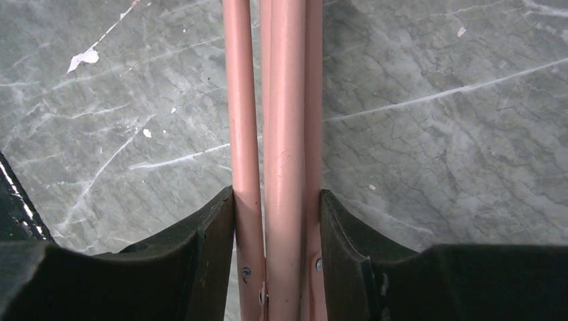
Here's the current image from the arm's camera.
Q: I need to line up with the pink leg at pixel x=247, y=269. How far sideways, in cm?
A: 1.3 to the left
Q: What distance separates the pink leg at pixel x=247, y=269 from the camera, in cm? Leave out the unit.
A: 12.9
